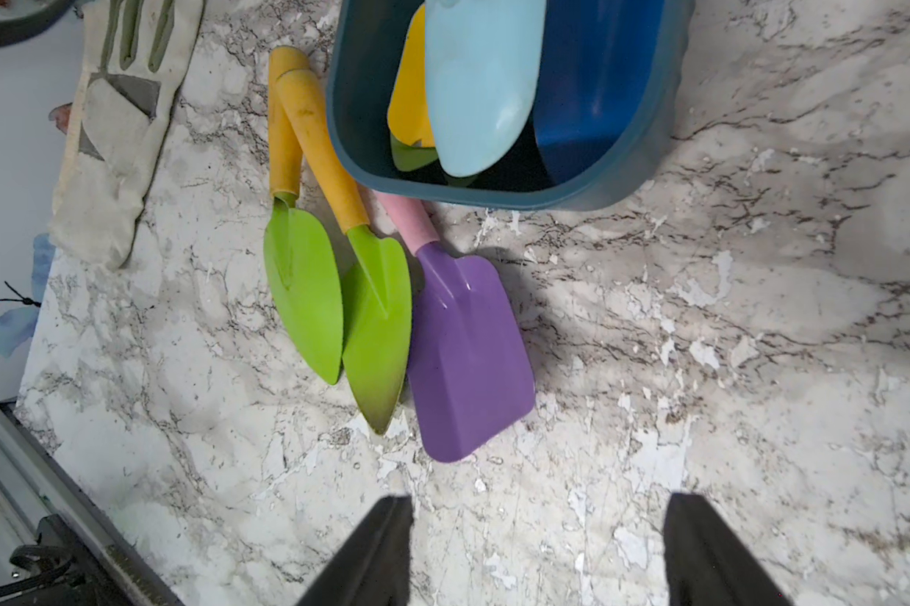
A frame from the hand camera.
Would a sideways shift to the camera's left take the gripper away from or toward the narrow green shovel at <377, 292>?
Toward.

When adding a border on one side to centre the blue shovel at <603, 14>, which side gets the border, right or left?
Right.

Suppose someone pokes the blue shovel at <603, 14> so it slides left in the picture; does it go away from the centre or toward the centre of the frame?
Toward the centre.

